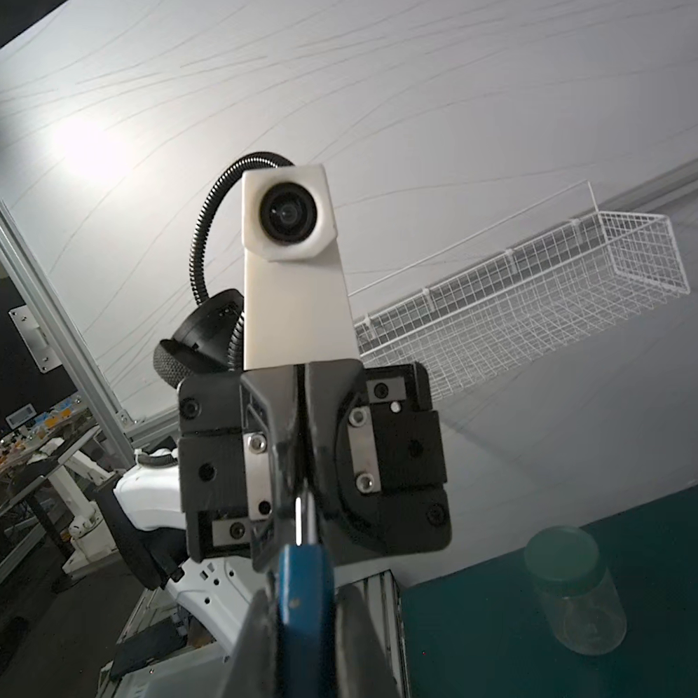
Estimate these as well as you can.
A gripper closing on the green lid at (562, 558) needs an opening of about 7.8 cm.
